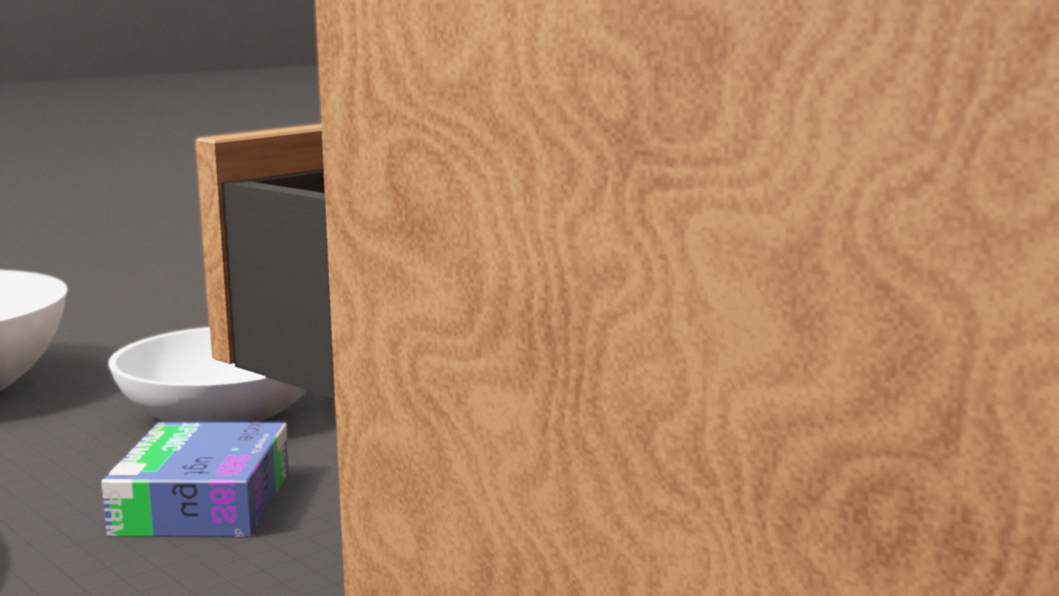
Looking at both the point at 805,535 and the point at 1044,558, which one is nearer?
the point at 1044,558

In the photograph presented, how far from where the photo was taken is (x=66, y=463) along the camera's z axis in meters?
0.734

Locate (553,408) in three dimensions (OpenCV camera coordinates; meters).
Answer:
(0.007, 0.031, 0.365)

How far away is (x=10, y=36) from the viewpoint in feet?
11.582

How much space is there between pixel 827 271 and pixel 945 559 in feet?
0.228

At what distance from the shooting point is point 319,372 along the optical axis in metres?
0.471

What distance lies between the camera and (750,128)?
30.5 centimetres

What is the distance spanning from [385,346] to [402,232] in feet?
0.127

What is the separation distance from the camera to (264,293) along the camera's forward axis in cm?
48.5

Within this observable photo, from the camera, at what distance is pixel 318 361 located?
1.543 ft

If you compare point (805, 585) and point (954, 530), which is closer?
point (954, 530)

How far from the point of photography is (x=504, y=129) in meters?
0.358

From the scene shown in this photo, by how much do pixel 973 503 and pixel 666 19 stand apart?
132 mm

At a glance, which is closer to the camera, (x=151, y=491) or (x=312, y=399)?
(x=151, y=491)

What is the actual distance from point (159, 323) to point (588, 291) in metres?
0.751

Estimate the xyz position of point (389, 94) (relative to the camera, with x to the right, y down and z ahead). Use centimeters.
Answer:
(-4.1, -6.0, 38.7)

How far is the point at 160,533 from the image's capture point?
63.4 cm
